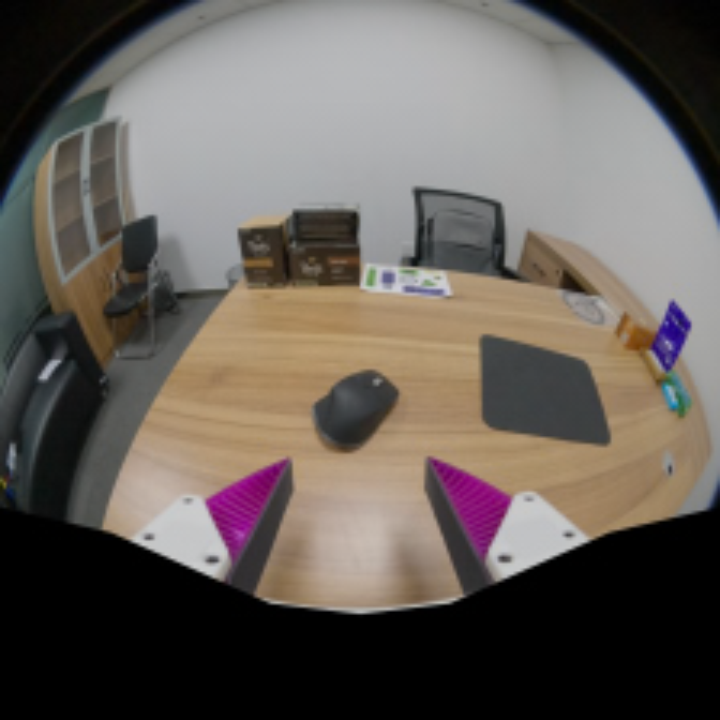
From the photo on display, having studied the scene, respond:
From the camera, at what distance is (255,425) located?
0.332m

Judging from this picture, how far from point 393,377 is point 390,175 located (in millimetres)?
1503

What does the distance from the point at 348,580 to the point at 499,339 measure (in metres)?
0.451

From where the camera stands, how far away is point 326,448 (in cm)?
31.5

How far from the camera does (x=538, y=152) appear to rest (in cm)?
111.3

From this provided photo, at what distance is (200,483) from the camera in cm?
26.4

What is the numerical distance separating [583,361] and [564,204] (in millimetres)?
1678

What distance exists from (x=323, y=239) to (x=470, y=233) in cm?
70.8

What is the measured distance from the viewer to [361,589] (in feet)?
0.636

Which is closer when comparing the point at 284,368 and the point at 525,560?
the point at 525,560

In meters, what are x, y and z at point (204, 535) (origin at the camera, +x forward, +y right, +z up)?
(0.071, -0.054, -0.061)

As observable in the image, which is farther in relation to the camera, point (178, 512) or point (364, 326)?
point (364, 326)

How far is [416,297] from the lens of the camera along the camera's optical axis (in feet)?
1.872

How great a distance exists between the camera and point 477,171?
1313mm

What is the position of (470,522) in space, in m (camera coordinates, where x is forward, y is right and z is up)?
(0.092, 0.044, -0.065)

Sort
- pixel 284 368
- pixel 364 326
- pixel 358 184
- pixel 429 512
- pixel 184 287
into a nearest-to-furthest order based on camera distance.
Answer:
pixel 429 512, pixel 284 368, pixel 364 326, pixel 358 184, pixel 184 287

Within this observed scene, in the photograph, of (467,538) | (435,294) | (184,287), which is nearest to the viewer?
(467,538)

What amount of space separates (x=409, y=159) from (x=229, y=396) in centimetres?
162.0

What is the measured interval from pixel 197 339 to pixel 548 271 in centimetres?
140.8

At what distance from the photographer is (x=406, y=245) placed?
169.8cm

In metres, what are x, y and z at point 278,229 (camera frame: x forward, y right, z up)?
(0.500, -0.163, 0.255)

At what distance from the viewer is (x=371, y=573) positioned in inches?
8.17

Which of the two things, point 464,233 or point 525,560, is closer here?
point 525,560
